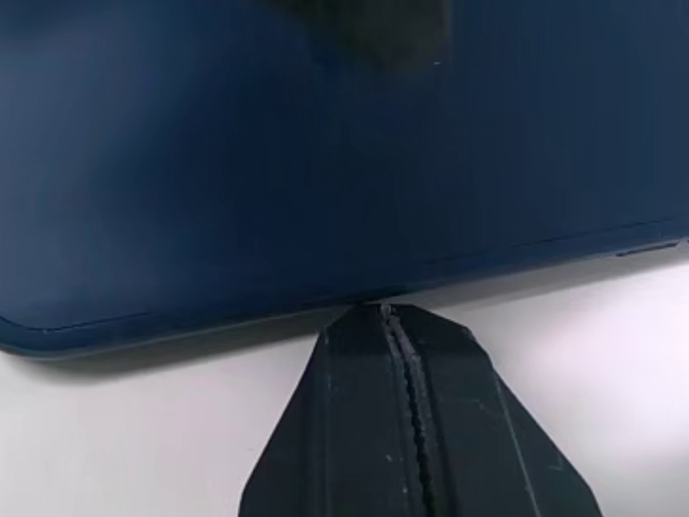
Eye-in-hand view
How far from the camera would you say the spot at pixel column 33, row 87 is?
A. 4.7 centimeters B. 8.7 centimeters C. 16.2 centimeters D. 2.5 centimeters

B

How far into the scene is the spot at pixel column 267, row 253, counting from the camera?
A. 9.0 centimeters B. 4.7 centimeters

A

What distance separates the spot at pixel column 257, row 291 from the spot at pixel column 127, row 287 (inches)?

0.6 inches

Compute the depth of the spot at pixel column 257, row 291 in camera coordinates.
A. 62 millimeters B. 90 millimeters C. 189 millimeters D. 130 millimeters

B

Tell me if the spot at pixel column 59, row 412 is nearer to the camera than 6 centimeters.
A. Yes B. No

B

